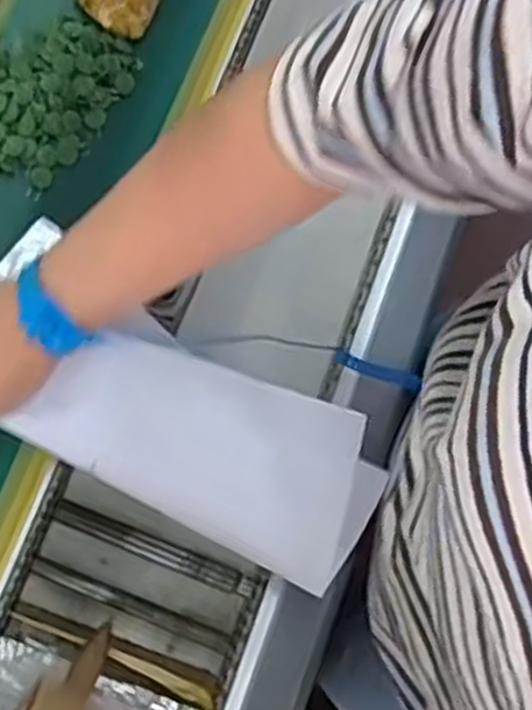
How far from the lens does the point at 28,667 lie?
0.640 metres

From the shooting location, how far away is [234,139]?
17.17 inches

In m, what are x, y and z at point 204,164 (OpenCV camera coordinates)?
(-0.032, -0.094, 0.441)

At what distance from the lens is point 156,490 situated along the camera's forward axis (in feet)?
1.750

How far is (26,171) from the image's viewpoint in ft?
2.139

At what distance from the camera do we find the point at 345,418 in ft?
1.793

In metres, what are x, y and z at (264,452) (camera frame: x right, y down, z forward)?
(-0.003, 0.059, 0.542)

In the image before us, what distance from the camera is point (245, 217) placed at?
45.6 centimetres

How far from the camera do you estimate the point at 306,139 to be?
0.392 m

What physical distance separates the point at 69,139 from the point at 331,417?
0.299 meters

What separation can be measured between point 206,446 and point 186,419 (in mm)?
20

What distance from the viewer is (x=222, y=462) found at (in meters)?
0.539

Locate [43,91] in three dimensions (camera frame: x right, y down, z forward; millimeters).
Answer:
(-168, -199, 653)

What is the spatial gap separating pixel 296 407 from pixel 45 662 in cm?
28.7

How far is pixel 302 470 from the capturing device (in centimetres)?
54.1
